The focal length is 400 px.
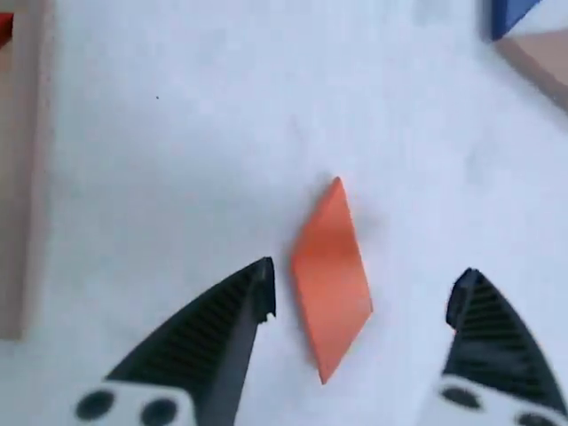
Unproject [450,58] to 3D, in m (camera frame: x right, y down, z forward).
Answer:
(0.064, -0.056, 0.152)

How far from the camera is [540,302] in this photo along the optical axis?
0.16m

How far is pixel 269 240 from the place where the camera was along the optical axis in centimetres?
15.7

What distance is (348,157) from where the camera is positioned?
154mm

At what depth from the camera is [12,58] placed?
14.1 centimetres

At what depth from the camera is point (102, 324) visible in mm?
156

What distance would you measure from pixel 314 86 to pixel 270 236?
0.195 feet

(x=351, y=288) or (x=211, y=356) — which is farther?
(x=351, y=288)

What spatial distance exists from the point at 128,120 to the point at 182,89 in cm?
2.3

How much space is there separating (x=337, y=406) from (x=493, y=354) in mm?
96

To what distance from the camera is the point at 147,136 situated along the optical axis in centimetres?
15.0

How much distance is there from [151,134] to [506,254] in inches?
5.73

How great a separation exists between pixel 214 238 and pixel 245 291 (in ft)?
0.16

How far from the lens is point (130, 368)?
8.4 centimetres

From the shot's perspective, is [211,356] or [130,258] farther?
[130,258]

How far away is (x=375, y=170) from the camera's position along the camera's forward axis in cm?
15.5

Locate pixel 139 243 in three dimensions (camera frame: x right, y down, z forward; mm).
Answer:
(-53, 14, 154)

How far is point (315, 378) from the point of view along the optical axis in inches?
6.44

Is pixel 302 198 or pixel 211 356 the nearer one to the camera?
pixel 211 356

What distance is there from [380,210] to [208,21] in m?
0.10

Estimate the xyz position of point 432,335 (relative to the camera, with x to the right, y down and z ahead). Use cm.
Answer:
(6.2, 5.2, 16.3)
